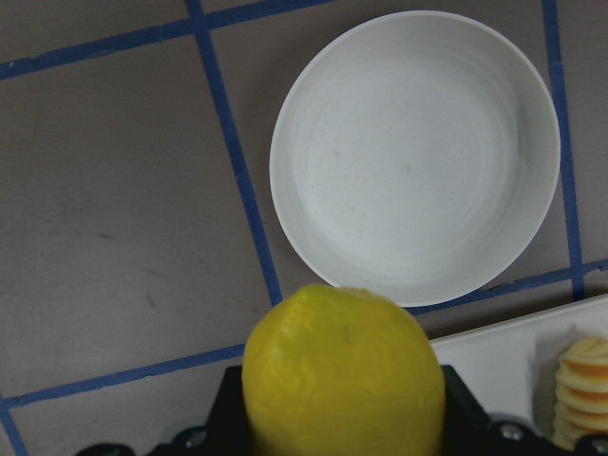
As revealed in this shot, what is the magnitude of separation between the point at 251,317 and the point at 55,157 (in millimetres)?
182

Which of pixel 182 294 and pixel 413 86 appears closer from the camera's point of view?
pixel 413 86

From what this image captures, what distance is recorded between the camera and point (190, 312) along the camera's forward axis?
0.34 meters

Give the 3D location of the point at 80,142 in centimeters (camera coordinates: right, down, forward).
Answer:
(-15.5, -6.0, 30.4)

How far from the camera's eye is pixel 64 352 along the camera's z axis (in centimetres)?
34.3

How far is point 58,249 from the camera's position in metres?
0.32

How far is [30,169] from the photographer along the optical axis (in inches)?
12.06

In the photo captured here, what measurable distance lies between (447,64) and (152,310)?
279mm

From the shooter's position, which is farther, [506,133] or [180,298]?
[180,298]

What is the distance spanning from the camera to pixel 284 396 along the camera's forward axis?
12.9 cm

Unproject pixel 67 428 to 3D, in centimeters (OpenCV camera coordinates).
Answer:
(-19.5, 16.4, 36.0)

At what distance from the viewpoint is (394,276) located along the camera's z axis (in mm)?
334

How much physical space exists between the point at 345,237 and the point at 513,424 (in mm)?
223

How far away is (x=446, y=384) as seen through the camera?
0.14 metres

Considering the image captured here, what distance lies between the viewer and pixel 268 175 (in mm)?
319

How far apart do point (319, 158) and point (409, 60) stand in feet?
0.29

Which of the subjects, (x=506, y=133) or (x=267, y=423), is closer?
(x=267, y=423)

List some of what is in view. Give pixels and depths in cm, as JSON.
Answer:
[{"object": "lemon", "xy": [343, 374], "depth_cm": 12.9}, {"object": "plate", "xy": [412, 153], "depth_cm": 31.8}]
